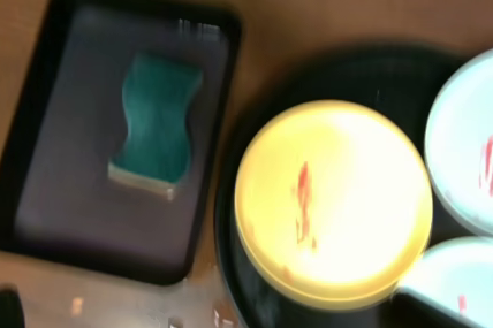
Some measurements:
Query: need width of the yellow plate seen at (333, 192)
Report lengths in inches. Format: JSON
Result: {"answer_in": 7.2}
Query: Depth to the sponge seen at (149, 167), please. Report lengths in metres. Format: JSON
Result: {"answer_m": 0.341}
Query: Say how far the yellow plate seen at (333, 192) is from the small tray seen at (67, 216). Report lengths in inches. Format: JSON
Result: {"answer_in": 10.2}
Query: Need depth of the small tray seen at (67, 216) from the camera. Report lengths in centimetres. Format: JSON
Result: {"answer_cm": 36.3}
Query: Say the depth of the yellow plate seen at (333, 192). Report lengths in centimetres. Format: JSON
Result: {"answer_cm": 36.4}
